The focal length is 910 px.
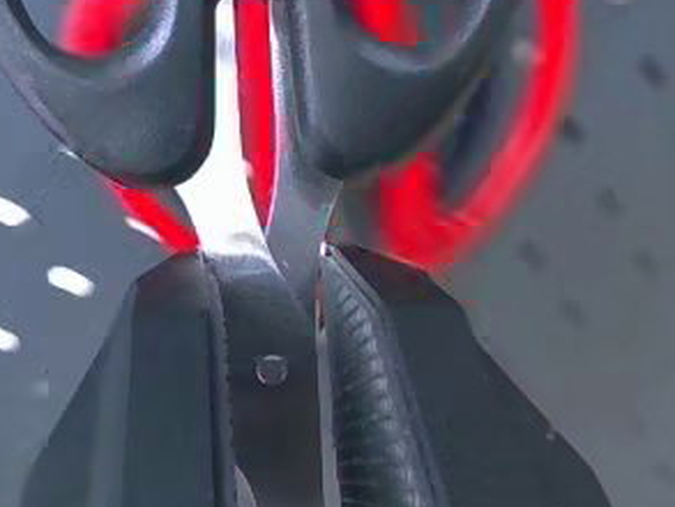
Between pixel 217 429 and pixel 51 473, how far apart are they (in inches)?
0.47

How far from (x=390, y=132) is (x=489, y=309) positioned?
0.155 meters

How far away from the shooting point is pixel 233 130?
0.086 meters

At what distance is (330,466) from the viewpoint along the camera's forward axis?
0.380 ft

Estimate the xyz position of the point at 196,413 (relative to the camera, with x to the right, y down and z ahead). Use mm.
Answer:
(-10, 11, 63)

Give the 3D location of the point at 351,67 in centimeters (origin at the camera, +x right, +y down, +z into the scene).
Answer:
(0.1, -1.7, 8.2)

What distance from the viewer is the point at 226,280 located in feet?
0.289

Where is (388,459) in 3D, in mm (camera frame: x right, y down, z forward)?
(3, 15, 68)

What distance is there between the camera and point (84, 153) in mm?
79

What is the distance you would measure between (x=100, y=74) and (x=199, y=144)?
0.035 feet

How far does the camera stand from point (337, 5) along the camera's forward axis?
0.270 feet

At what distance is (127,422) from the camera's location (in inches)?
2.41

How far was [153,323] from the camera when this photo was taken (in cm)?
7.2

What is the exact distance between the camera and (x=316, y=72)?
0.267 feet

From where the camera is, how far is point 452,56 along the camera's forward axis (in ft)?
0.278

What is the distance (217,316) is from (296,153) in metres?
0.020

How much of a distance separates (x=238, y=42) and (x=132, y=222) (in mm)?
107
